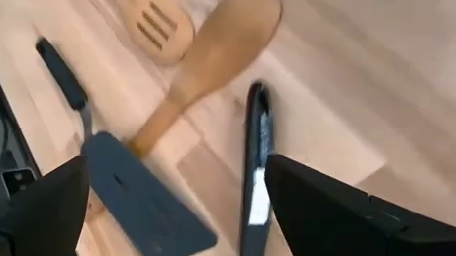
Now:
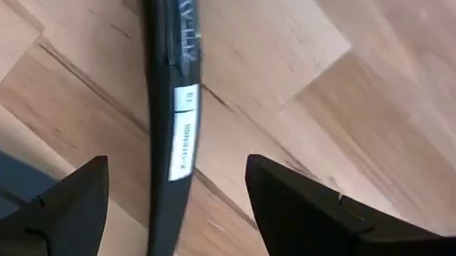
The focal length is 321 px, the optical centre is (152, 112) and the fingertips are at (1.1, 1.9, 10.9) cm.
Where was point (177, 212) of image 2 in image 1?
[259, 245]
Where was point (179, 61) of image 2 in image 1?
[260, 160]
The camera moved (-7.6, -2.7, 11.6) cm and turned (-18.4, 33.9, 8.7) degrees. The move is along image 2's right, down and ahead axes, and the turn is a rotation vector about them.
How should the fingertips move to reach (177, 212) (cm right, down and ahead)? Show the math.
Match in image 1: (259, 245)
Lens distortion: small
Without the rotation = (259, 245) rotated by (18.4, -33.9, -8.7) degrees = (71, 129)
Disparity in x = 71 - 177 = -106 px
Pixels from centre = 71 - 152 = -81 px
Depth = (focal length · move right - pixels from centre · move ahead) / disparity = (321 · (-7.6) - (-81) · 11.6) / (-106) = (-2439.6 - (-939.6)) / (-106) = -1500 / (-106) = 14.2 cm
Right of the camera = (x - centre x) · depth / focal length = (177 - 152) · 14.2 / 321 = 1.1 cm
Down from the camera = (y - centre y) · depth / focal length = (212 - 112) · 14.2 / 321 = 4.4 cm
Offset = (right, down, depth) - fingertips = (1.1, 4.4, 14.2) - (1.1, 1.9, 10.9) = (0.0, 2.5, 3.3) cm
Between the fingers? no
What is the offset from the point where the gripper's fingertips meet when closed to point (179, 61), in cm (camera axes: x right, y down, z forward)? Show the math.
Match in image 1: (260, 160)
Lens distortion: small
Without the rotation = (260, 160) rotated by (18.4, -33.9, -8.7) degrees = (61, 51)
Disparity in x = 61 - 179 = -118 px
Pixels from centre = 61 - 152 = -91 px
Depth = (focal length · move right - pixels from centre · move ahead) / disparity = (321 · (-7.6) - (-91) · 11.6) / (-118) = (-2439.6 - (-1055.6)) / (-118) = -1384 / (-118) = 11.7 cm
Right of the camera = (x - centre x) · depth / focal length = (179 - 152) · 11.7 / 321 = 1.0 cm
Down from the camera = (y - centre y) · depth / focal length = (61 - 112) · 11.7 / 321 = -1.9 cm
Offset = (right, down, depth) - fingertips = (1.0, -1.9, 11.7) - (1.1, 1.9, 10.9) = (-0.1, -3.8, 0.8) cm
Between the fingers? no
